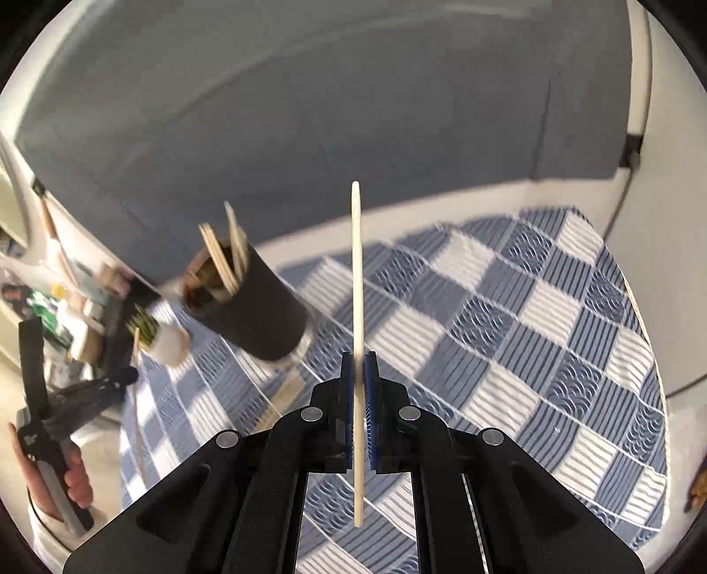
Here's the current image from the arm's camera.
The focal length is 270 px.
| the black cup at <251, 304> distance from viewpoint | 27 cm |
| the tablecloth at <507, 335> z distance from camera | 29 cm |
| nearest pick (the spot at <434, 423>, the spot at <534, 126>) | the spot at <434, 423> |
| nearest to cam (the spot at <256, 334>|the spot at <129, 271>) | the spot at <256, 334> |
